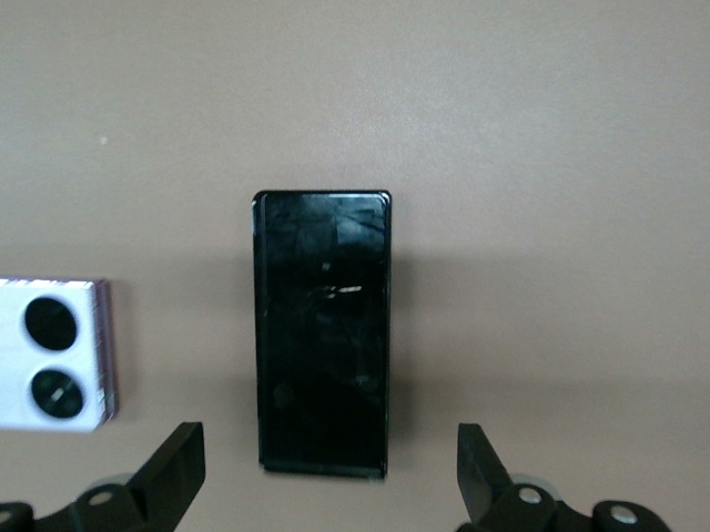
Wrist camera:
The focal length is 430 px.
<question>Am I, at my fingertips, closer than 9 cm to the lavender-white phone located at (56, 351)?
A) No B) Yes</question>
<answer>A) No</answer>
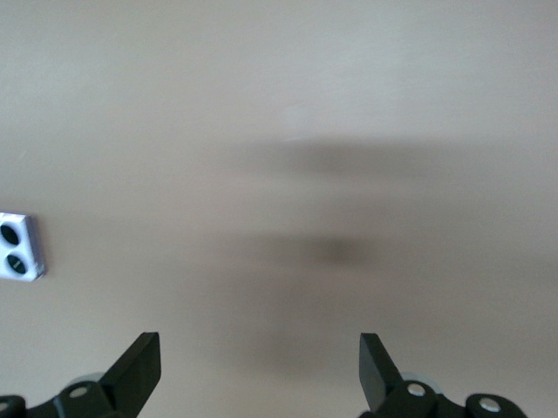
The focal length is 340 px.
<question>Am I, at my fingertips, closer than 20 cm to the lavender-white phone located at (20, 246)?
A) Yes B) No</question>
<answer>B) No</answer>
